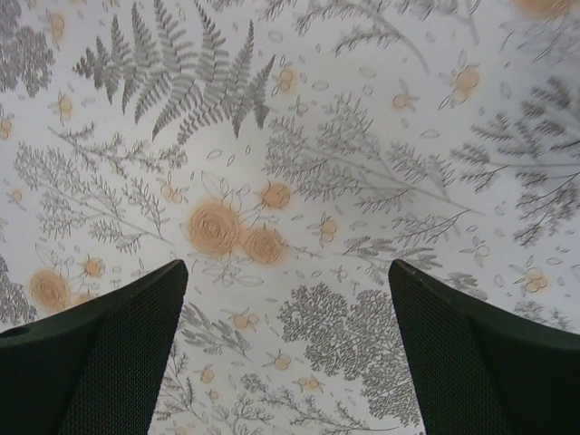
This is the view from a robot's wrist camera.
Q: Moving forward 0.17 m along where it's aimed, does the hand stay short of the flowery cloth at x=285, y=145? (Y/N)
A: N
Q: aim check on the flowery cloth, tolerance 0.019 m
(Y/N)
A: N
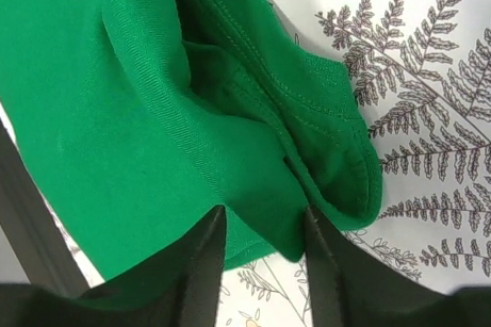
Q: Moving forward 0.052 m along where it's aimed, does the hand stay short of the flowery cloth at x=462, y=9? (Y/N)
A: N
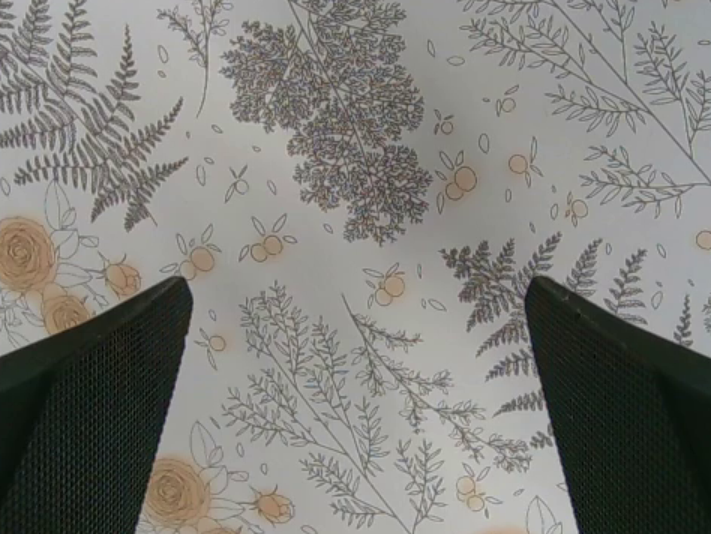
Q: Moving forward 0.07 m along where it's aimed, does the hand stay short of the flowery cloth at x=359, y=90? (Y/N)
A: Y
